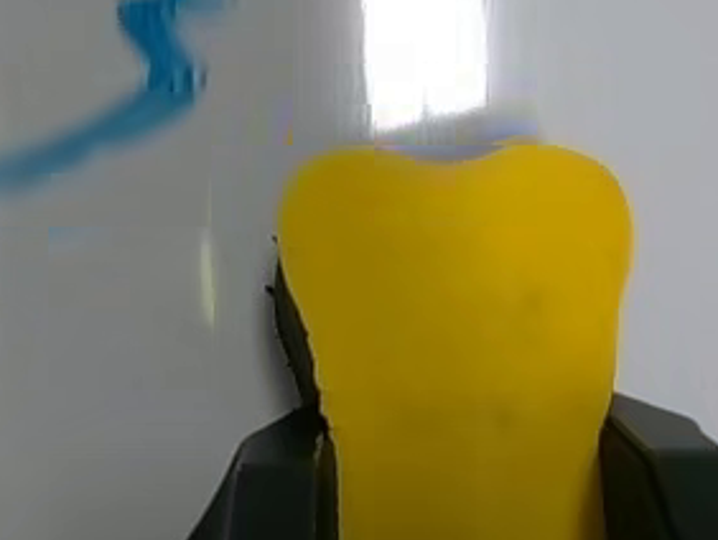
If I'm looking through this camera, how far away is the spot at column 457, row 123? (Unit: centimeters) About 11.0 cm.
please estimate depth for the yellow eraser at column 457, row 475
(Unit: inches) About 3.3 in.
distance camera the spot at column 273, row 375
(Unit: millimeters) About 106 mm.
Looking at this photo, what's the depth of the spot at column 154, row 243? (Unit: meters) About 0.106 m.
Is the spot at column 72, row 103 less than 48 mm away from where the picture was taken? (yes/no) No.
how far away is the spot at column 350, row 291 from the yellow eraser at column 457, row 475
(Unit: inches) About 0.7 in.
